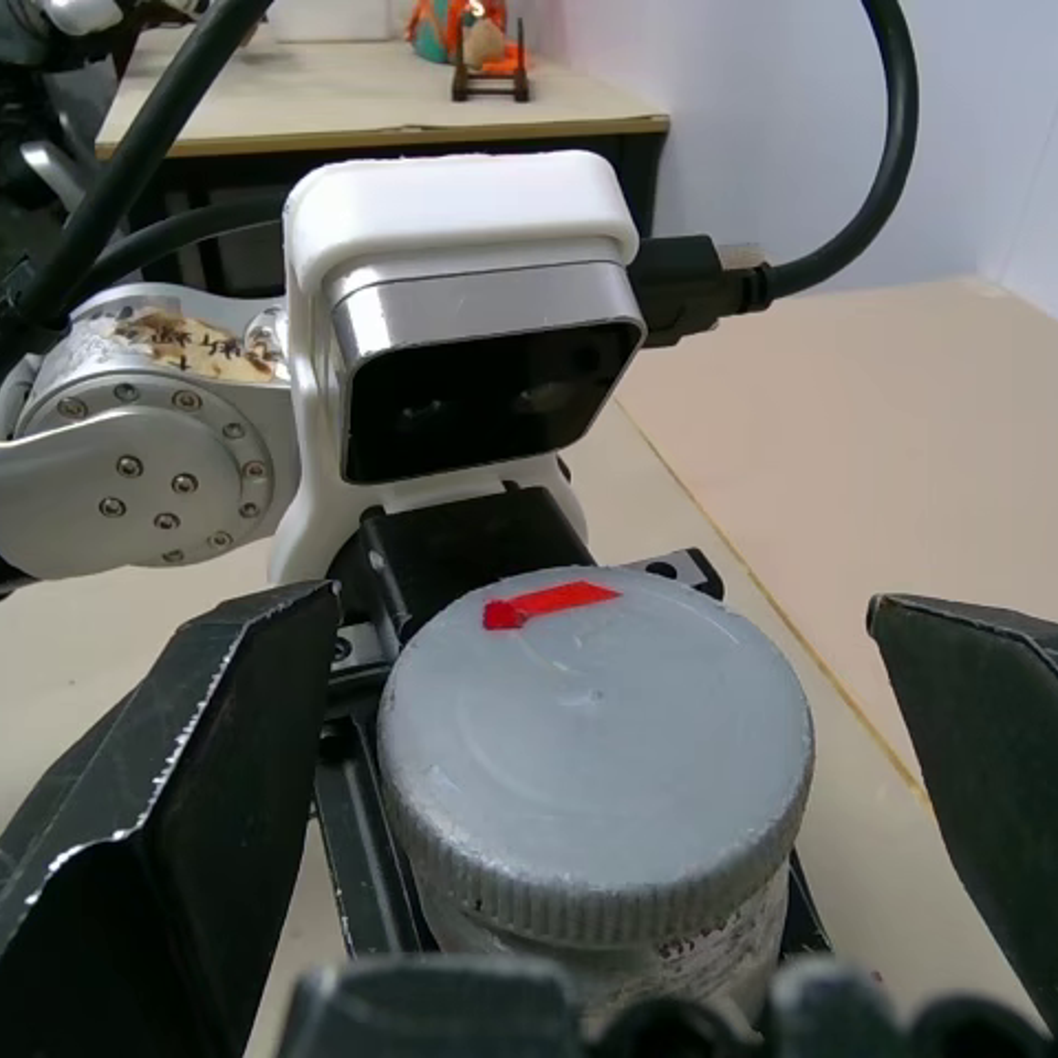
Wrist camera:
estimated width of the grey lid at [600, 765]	4.7cm
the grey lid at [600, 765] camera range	9.1cm
